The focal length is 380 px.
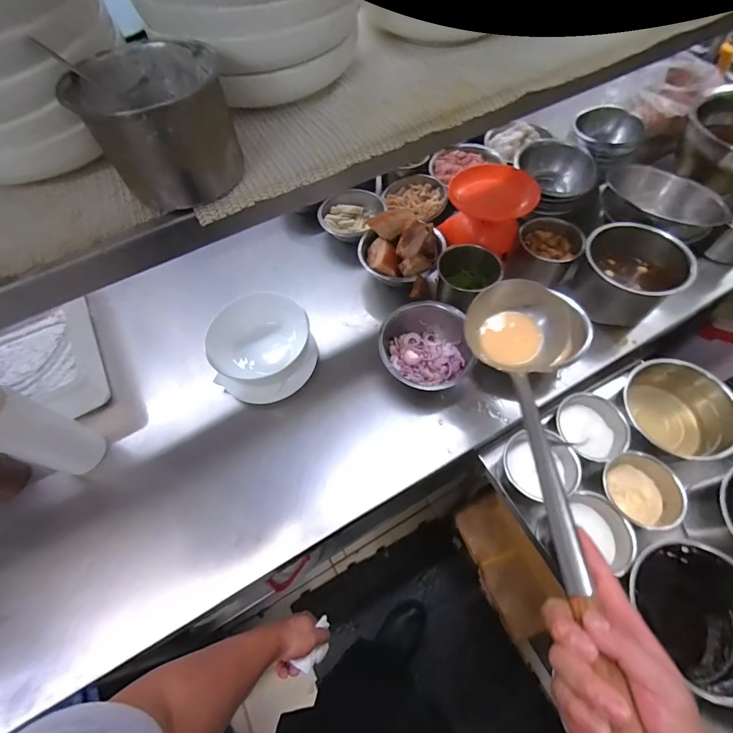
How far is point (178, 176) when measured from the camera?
32.4cm

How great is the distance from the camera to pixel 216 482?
2.275 feet

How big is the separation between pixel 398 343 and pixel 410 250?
0.189 metres

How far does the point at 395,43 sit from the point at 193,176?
1.132ft

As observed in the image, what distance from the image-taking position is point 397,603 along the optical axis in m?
1.243

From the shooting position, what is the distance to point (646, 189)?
2.666ft

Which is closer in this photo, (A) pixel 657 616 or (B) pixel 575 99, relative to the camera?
(A) pixel 657 616

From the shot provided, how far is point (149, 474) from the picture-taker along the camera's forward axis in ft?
2.122

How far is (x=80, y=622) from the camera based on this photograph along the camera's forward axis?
57.3cm

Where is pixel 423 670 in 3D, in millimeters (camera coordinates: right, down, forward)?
(176, 940, 1161)

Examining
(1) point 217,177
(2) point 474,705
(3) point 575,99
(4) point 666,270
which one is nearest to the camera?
(1) point 217,177

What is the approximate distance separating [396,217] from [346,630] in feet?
4.094

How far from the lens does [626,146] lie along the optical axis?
0.818 m

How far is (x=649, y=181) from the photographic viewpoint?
0.807 metres

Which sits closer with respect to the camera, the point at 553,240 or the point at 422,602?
the point at 553,240

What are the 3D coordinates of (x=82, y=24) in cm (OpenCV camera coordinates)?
(-24.8, -29.8, 32.8)

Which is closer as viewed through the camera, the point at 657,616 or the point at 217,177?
the point at 217,177

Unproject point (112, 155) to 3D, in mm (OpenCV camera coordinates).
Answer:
(-204, -170, 302)

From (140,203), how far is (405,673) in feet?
4.558

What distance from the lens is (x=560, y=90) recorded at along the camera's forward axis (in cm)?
44.0

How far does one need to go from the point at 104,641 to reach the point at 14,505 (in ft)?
0.880

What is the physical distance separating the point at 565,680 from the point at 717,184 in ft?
3.574

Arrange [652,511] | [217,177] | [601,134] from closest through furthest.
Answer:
1. [217,177]
2. [652,511]
3. [601,134]
